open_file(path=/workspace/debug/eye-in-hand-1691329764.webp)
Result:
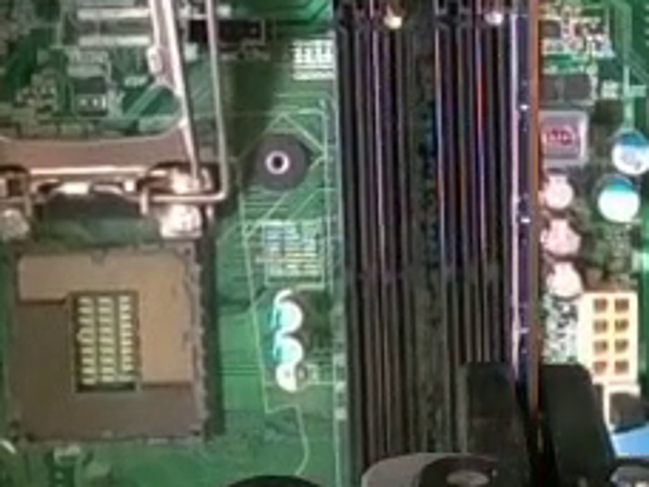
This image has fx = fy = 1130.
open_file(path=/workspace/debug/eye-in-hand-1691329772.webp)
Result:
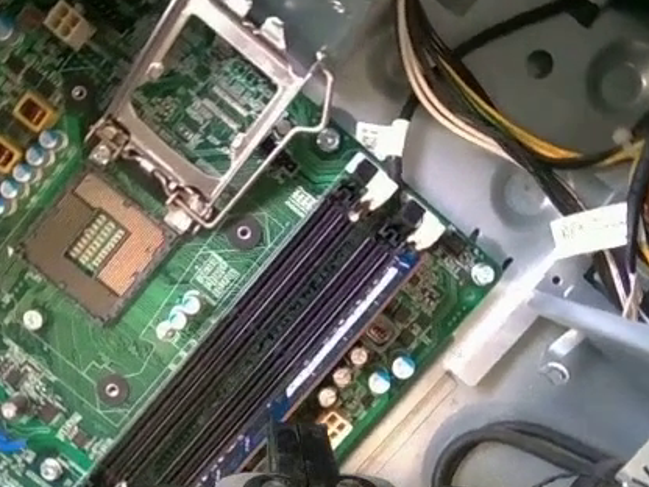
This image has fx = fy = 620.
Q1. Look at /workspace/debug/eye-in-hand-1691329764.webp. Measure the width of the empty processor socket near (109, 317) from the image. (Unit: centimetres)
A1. 4.0 cm.

